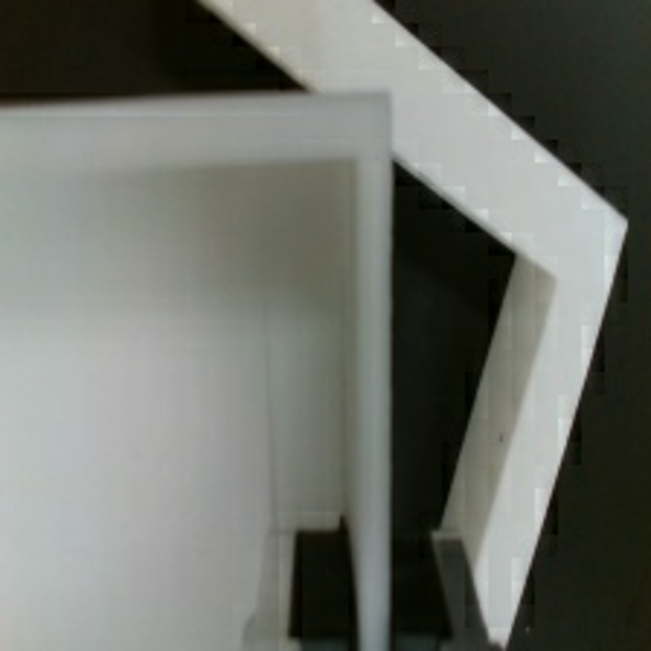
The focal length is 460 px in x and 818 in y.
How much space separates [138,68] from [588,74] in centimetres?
17.1

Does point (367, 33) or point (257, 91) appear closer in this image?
point (367, 33)

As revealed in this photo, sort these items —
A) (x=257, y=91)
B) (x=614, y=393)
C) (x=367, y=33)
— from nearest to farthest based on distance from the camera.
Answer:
(x=367, y=33) < (x=257, y=91) < (x=614, y=393)

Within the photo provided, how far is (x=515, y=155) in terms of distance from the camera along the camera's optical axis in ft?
0.503

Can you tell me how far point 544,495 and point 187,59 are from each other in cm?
15.8

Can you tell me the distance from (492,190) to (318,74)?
6.2 cm

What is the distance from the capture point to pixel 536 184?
156 mm

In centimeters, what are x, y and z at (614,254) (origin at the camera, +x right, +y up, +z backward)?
(10.0, 1.3, -16.2)

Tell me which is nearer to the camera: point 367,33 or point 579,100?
point 367,33

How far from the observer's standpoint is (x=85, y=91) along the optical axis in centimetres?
16.3

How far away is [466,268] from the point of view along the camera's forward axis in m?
0.187

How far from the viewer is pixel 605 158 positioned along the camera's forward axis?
0.186 metres

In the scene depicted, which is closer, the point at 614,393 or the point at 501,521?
the point at 501,521

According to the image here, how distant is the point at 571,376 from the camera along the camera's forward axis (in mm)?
166

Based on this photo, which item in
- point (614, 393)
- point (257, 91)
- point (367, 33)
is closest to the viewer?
point (367, 33)

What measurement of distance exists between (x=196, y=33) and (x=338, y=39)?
0.056 meters

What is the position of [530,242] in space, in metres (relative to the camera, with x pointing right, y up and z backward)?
(0.069, 0.015, -0.158)

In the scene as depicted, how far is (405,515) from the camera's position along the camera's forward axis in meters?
0.199

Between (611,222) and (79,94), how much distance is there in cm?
18.8

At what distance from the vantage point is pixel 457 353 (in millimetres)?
191

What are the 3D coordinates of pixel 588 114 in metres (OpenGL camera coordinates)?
(0.103, 0.046, -0.183)

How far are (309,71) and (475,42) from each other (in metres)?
0.071

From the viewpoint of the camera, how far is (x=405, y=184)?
0.179 m
